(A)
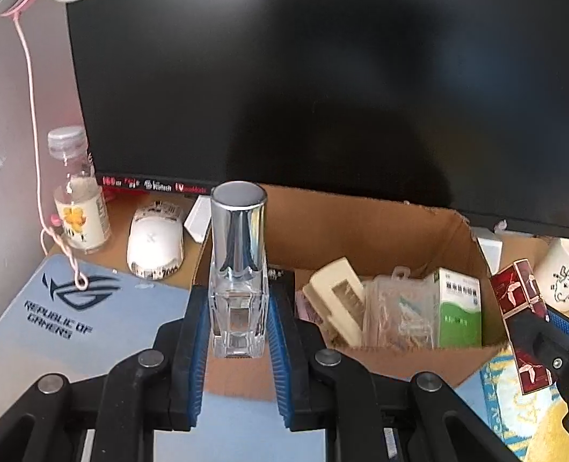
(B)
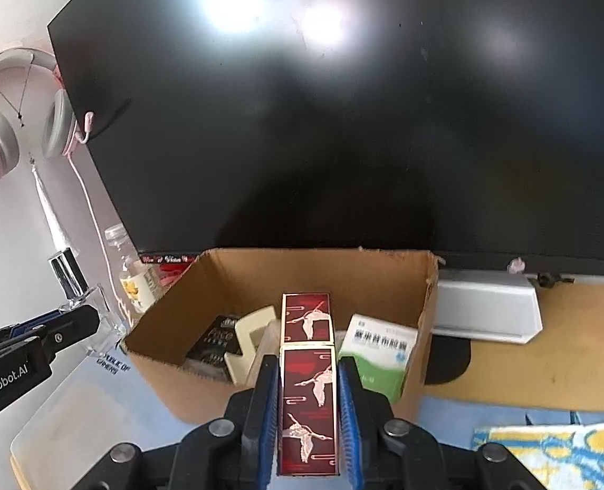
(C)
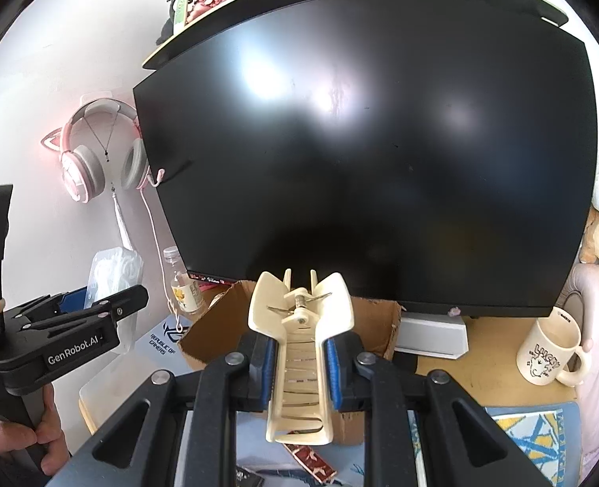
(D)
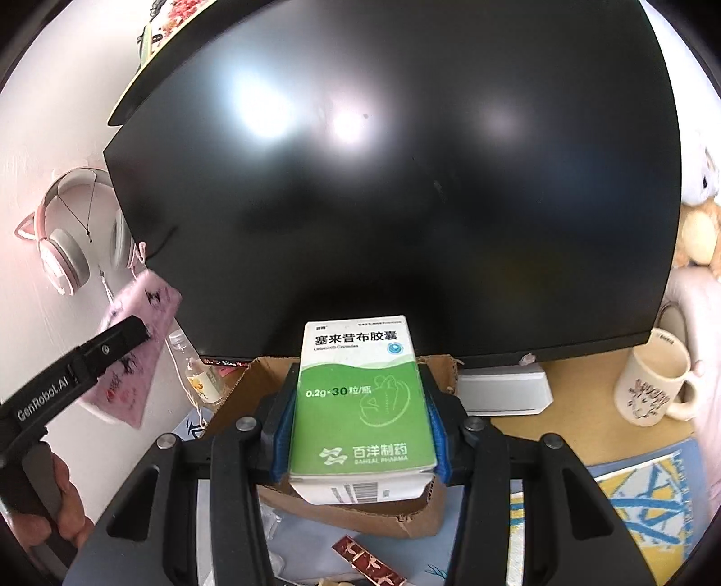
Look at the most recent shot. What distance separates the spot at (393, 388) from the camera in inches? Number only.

3.7

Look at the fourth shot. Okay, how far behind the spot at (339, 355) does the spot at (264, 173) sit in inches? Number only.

3.5

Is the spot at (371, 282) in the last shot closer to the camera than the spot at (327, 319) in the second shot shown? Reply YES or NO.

NO

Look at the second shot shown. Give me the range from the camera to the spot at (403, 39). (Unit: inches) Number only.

7.0

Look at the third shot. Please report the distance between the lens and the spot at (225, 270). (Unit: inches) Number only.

14.9

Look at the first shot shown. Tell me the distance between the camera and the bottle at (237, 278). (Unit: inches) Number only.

4.4

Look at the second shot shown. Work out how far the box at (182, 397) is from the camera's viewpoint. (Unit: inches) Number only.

8.7

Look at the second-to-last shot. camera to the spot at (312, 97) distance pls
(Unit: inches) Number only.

8.0

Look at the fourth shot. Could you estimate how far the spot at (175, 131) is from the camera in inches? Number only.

7.3

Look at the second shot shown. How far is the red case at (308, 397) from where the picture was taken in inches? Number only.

4.0

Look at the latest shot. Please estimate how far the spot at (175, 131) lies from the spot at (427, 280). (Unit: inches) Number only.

10.8

